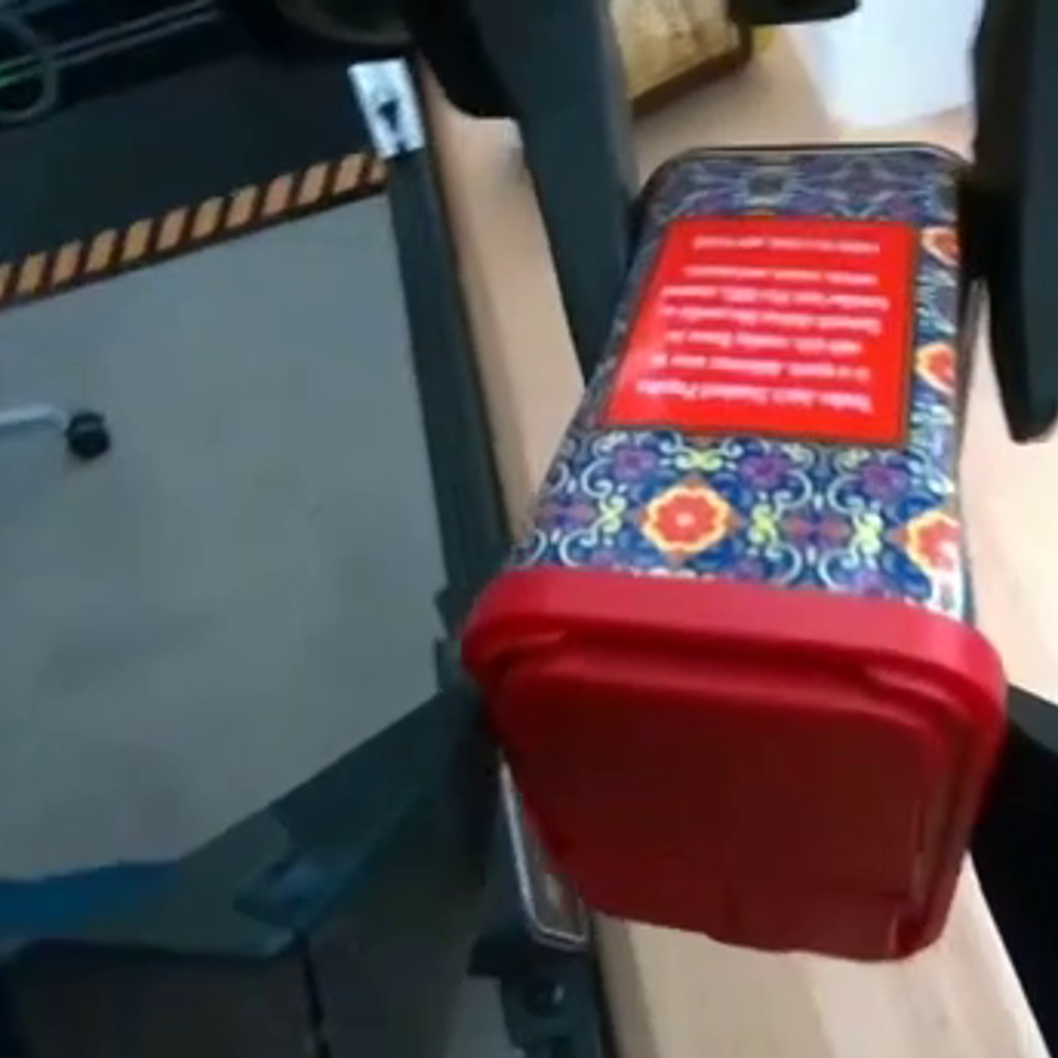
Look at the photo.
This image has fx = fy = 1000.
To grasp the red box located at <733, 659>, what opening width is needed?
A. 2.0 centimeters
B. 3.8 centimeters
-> B.
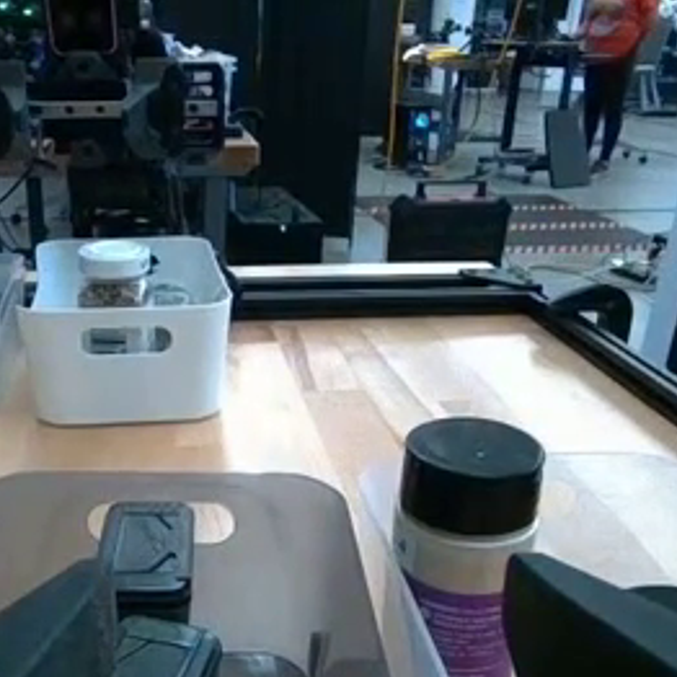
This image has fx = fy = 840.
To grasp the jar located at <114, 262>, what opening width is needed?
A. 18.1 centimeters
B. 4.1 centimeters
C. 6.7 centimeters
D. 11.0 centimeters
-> B.
